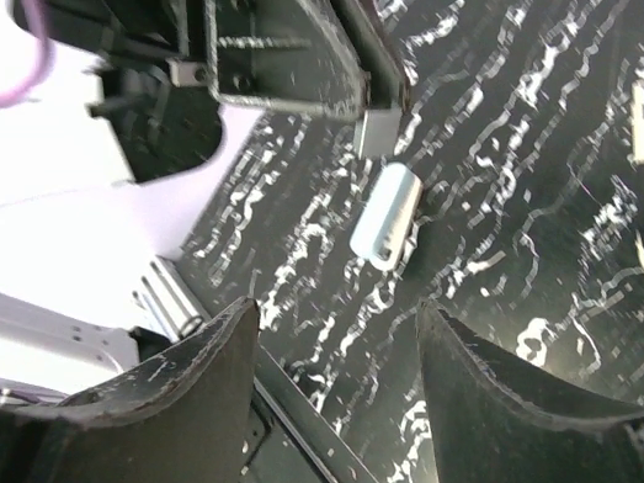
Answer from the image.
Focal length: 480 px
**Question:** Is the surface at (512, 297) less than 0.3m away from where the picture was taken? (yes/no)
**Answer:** No

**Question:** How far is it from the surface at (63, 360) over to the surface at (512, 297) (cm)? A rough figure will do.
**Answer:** 39

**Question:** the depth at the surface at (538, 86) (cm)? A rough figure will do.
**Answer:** 46

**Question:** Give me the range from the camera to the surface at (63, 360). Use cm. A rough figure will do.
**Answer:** 42

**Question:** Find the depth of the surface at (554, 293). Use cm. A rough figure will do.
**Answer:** 38

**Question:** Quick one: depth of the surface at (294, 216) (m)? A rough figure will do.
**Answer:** 0.63

